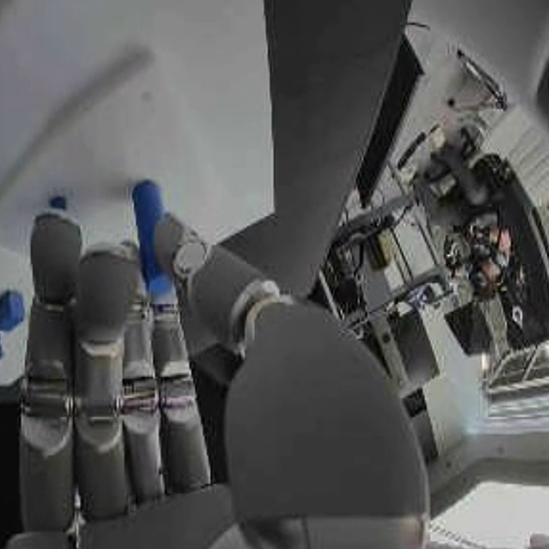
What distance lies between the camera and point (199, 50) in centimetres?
9.7

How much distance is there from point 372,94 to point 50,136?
0.650 ft

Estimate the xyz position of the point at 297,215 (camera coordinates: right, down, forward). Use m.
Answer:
(0.025, -0.051, 0.282)

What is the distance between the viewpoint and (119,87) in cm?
8.6

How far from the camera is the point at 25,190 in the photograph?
0.273 feet

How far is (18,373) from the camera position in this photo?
0.213 m

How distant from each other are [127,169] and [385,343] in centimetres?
123.1

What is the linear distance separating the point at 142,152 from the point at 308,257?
0.326 meters

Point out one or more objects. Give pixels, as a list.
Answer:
- blue peg (148, 224)

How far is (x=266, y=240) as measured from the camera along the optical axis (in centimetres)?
29.5

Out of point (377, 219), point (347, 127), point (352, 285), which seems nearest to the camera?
point (347, 127)

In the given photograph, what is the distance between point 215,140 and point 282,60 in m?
0.052

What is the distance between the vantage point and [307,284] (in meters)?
0.559

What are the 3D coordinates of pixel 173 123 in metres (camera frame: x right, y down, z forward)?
(-0.047, -0.063, 0.117)

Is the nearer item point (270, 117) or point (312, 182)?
point (270, 117)

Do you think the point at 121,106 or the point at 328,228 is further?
the point at 328,228

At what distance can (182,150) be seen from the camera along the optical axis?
13.4 centimetres

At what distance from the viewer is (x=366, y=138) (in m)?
0.220
